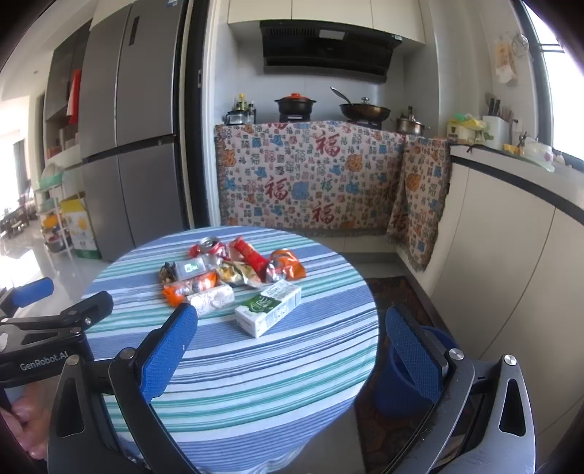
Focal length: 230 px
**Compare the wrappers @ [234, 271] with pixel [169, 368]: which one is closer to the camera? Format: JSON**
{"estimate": "pixel [169, 368]"}

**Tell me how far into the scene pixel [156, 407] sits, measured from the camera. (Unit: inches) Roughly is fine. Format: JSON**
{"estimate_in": 8}

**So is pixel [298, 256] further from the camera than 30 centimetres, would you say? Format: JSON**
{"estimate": true}

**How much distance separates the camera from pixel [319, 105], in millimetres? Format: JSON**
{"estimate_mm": 1415}

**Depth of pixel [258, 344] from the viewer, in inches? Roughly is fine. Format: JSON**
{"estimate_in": 13}

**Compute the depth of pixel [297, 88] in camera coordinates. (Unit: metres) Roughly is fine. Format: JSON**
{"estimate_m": 1.36}

